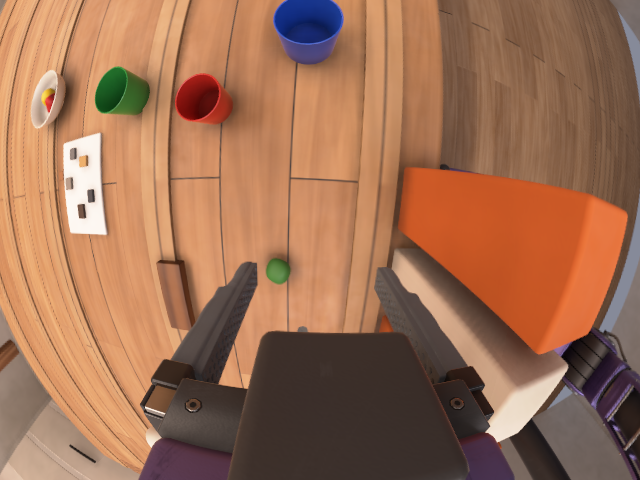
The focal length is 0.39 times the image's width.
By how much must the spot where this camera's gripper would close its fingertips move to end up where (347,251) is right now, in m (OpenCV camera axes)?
(0.046, -0.006, 0.225)

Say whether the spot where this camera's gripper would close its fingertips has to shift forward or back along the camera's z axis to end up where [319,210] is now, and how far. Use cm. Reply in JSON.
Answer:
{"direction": "forward", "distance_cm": 20.4}

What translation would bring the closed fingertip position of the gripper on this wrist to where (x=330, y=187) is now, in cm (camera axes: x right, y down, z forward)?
(1.7, -10.2, 19.4)

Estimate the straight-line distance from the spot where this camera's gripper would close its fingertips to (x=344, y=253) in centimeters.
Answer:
23.0

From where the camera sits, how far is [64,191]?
0.332 meters

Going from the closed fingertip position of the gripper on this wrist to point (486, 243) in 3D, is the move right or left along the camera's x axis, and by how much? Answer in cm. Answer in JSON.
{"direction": "right", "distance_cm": 13.4}

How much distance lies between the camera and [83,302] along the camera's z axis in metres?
0.414

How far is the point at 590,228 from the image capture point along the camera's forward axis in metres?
0.073

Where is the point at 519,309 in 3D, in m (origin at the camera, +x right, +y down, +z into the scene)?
(0.132, 0.046, 0.123)

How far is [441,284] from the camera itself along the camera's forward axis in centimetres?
26.5

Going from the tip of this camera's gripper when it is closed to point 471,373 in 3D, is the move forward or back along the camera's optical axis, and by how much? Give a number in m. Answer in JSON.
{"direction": "back", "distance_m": 0.099}

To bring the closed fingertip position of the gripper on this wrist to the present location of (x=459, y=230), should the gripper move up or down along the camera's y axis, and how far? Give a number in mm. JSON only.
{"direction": "up", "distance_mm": 33}

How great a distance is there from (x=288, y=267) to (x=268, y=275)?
0.109ft

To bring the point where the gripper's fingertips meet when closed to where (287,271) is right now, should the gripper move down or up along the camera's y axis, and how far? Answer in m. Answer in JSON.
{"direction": "down", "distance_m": 0.023}

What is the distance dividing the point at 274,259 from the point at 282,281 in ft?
0.117

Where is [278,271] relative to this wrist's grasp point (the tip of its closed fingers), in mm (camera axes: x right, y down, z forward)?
(-60, 22, 197)

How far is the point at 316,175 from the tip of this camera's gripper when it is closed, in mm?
223

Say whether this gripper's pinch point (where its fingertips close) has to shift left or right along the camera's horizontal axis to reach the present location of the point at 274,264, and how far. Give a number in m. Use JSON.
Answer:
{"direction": "left", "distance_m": 0.066}

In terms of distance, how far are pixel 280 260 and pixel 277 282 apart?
0.112 ft

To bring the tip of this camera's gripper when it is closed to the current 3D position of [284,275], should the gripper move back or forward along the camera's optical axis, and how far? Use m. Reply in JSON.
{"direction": "forward", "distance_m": 0.199}
